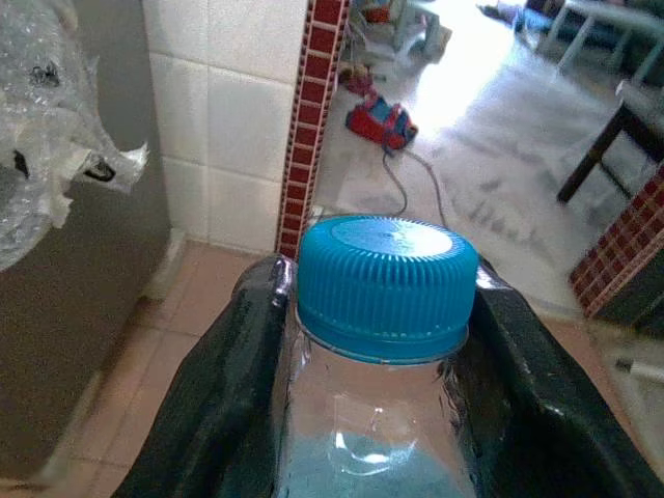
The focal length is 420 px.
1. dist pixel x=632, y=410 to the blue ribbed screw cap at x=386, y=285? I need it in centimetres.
120.9
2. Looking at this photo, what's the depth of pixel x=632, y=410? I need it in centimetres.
96.8
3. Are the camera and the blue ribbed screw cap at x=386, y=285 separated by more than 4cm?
Yes.
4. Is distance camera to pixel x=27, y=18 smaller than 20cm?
No.
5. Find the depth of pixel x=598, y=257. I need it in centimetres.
115.6
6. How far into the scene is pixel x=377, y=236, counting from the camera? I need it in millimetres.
70
